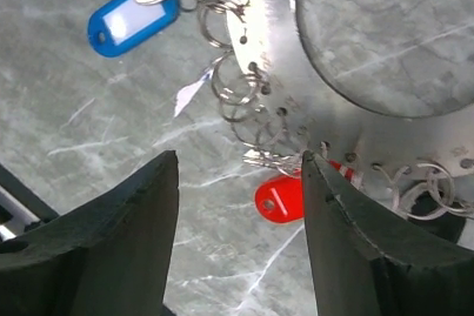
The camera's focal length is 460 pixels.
Q: what sideways move puts the gripper in line with the red tag near (x=278, y=197)?
A: 0.016 meters to the right
Q: Sighting down the gripper, is the blue tag near (x=121, y=24) within 0.04 meters of that line? (yes/no)
A: no
Q: Estimate the camera's range to the blue tag near (x=121, y=24).
A: about 0.203 meters
Q: Going 0.045 meters along the direction the fingers point: short of the red tag near (x=278, y=197) still? (yes/no)
A: no
